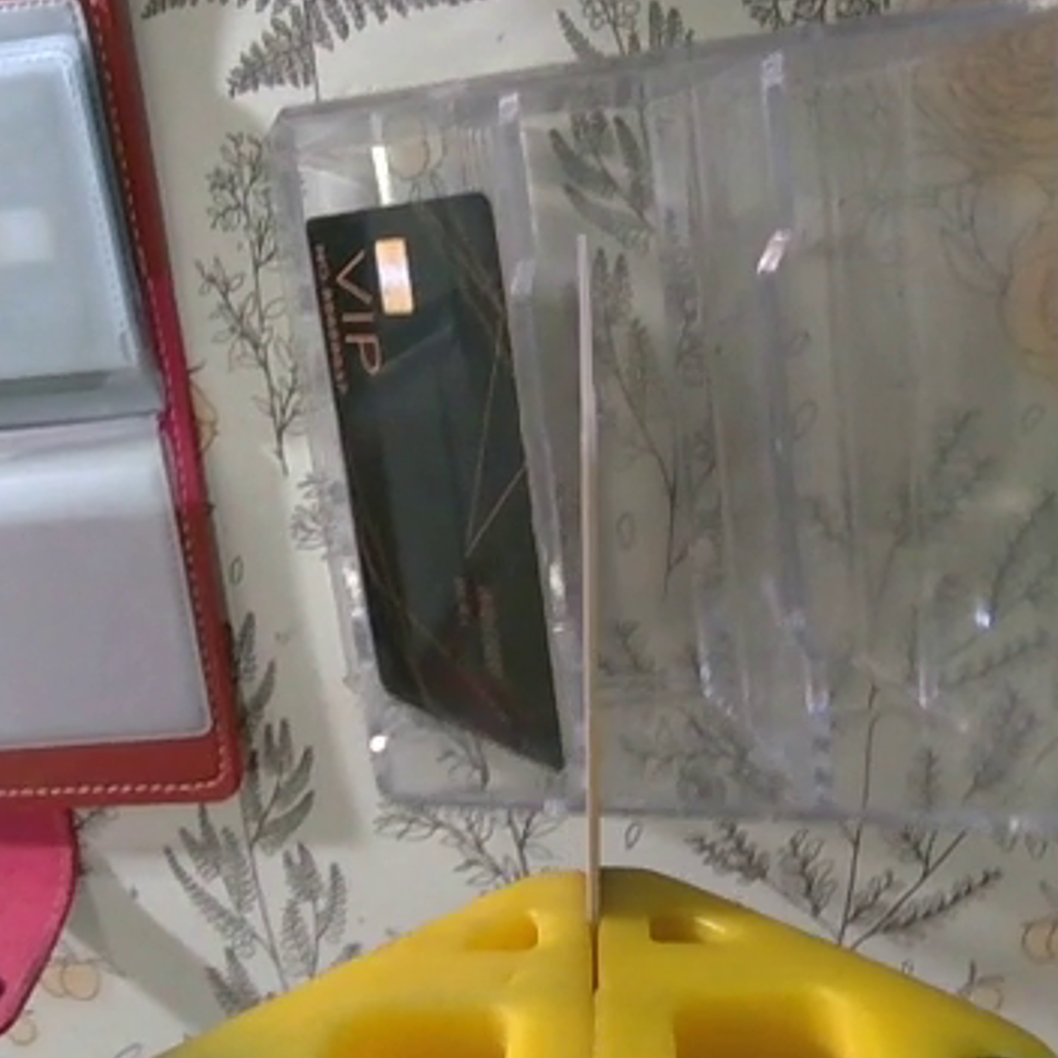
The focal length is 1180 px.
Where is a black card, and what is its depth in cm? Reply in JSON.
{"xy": [410, 293], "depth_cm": 17.0}
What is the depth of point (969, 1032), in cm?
6.5
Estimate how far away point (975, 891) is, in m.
0.222
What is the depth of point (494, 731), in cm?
18.4
